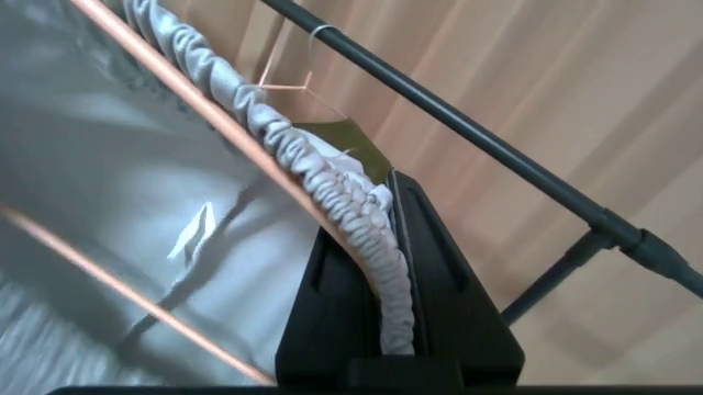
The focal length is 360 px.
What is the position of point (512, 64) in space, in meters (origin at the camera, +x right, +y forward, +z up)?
(0.247, 0.538, 0.203)

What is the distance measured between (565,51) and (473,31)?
13.2cm

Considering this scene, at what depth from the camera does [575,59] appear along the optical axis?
51.3 cm

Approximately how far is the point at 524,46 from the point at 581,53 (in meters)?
0.078

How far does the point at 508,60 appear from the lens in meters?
0.538

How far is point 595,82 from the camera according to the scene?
0.520 metres

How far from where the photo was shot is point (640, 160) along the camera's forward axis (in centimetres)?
55.4

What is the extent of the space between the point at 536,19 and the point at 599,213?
1.058ft

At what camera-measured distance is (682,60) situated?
1.579ft

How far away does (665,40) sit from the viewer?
475mm

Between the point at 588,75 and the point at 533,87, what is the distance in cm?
7.3

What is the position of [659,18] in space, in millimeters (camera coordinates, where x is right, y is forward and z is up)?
(409, 466, 238)

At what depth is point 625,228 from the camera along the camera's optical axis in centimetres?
32.3

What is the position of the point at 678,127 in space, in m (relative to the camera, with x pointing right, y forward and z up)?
(0.486, 0.521, 0.104)

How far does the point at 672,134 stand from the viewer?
1.729 ft

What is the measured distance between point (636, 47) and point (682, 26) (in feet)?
0.164

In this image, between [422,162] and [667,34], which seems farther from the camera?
[422,162]

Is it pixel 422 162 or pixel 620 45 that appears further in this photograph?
pixel 422 162

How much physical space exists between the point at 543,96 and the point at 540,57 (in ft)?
0.189

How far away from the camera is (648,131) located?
1.748ft
